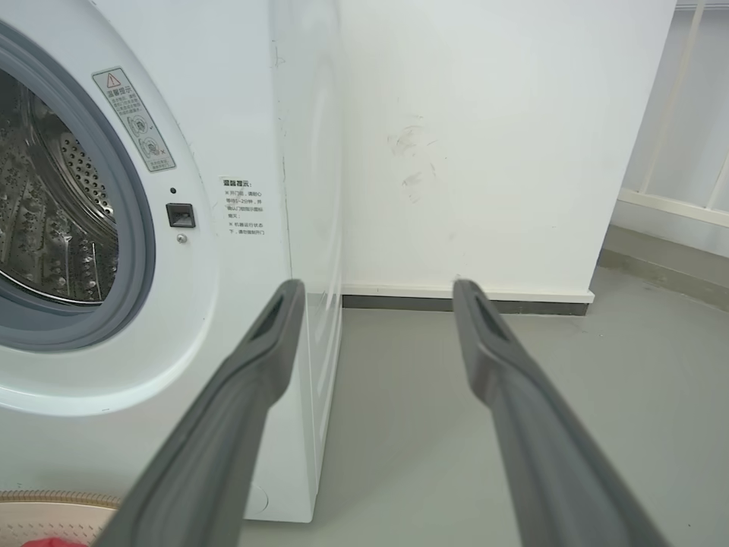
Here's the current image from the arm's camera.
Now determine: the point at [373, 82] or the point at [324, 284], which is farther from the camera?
the point at [373, 82]

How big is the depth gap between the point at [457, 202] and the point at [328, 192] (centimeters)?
34.3 cm

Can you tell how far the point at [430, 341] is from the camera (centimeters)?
94.8 cm

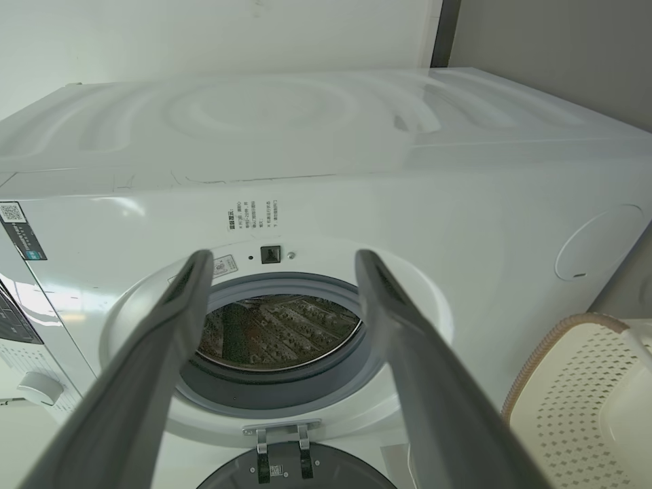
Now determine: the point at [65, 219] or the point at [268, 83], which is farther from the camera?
the point at [268, 83]

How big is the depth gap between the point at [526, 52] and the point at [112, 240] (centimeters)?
33.6 cm

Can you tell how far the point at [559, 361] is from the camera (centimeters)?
47.0 cm

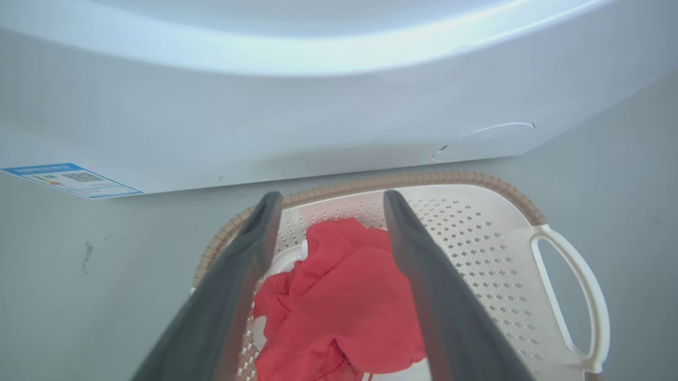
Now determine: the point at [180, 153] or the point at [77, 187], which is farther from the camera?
the point at [77, 187]

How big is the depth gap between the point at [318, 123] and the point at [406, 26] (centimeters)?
6.2 cm

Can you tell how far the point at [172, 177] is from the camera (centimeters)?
30.0 cm

